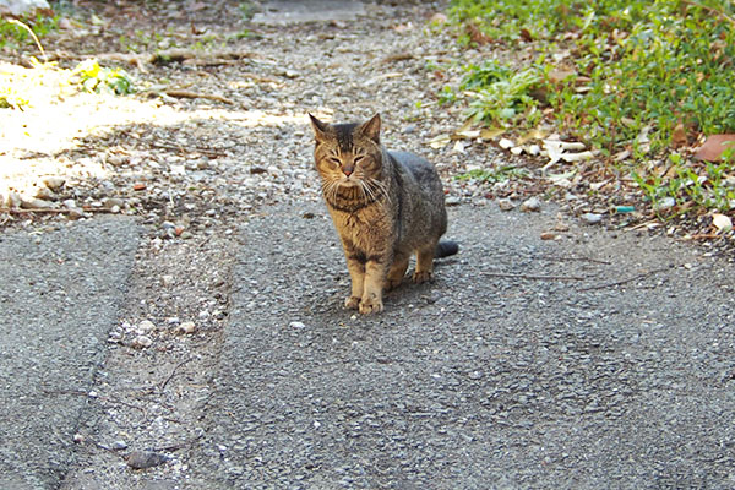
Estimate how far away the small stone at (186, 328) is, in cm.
402.7
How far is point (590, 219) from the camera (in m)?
5.12
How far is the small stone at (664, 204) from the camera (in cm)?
506.2
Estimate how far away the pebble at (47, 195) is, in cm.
510.5
